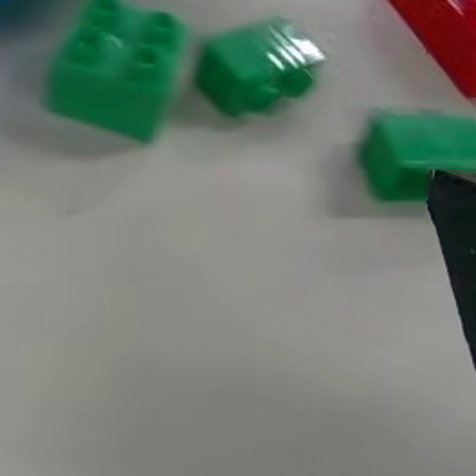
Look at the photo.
Sweeping across the picture rightward, which of the small green block at pixel (114,69) or the small green studded brick at pixel (255,67) gets touched first?
Answer:
The small green block.
If this photo were mirrored left-to-right, would the small green studded brick at pixel (255,67) appear on the left or right of the small green block at pixel (114,69)?
Answer:
Left.
